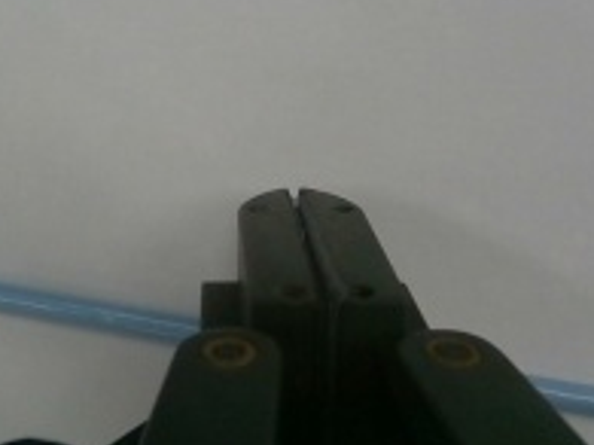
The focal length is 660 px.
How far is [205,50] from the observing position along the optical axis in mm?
146

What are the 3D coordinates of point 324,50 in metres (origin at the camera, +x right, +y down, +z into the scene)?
(0.006, -0.037, 0.144)

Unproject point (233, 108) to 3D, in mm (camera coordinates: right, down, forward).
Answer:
(-14, -25, 145)

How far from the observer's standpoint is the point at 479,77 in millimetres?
142

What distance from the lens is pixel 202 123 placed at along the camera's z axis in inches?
5.73

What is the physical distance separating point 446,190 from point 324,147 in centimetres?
2.7

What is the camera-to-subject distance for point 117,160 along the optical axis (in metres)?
0.15

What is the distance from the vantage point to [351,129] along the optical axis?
0.471ft

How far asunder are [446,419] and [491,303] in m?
0.08

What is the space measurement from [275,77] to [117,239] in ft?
0.17

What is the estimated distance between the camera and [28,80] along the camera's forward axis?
0.15 meters

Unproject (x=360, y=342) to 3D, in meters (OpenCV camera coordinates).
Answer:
(0.007, 0.014, 0.077)

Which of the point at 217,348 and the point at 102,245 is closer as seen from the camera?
the point at 217,348

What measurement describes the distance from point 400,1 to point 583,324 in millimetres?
76

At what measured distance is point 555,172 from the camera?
0.459 ft

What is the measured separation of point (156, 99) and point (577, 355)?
0.10 m

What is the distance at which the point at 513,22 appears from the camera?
5.58 inches

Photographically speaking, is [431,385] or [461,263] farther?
[461,263]

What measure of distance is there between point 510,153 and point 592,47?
0.089ft

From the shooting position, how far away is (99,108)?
14.6cm
